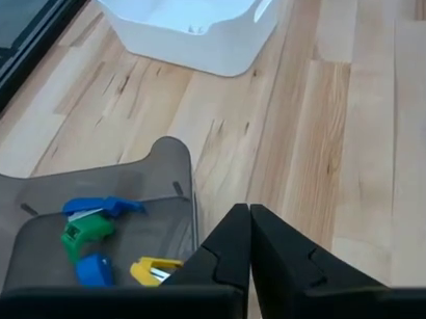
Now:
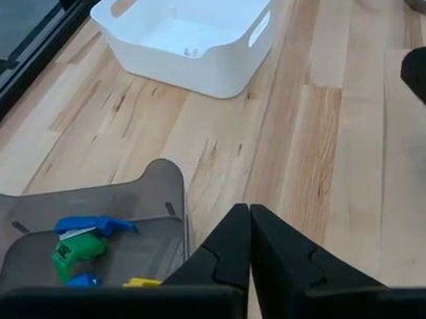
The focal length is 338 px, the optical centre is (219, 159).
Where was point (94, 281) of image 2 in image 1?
[103, 261]
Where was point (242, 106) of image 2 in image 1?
[248, 84]
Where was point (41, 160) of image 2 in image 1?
[47, 143]
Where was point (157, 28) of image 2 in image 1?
[159, 7]
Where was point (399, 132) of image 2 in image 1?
[411, 106]
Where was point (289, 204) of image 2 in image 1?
[297, 181]
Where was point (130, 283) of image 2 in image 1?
[140, 262]
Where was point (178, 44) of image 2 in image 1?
[180, 21]
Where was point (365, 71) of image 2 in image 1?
[374, 44]
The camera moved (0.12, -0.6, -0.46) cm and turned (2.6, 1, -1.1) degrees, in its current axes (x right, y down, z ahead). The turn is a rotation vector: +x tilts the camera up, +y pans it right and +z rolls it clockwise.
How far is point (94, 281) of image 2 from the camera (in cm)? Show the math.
Match in image 1: (103, 261)
Lens distortion: small
Without the rotation = (103, 261) rotated by (-2.6, -1, 1.1) degrees = (92, 276)
Disparity in y = 276 − 281 = -5 px, too small to triangulate
Depth by eye ≈ 27.2 cm
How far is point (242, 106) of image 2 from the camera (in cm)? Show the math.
Match in image 1: (248, 84)
Lens distortion: small
Without the rotation = (248, 84) rotated by (-2.6, -1, 1.1) degrees = (243, 101)
Disparity in y = 101 − 106 = -5 px, too small to triangulate
Depth by eye ≈ 38.4 cm
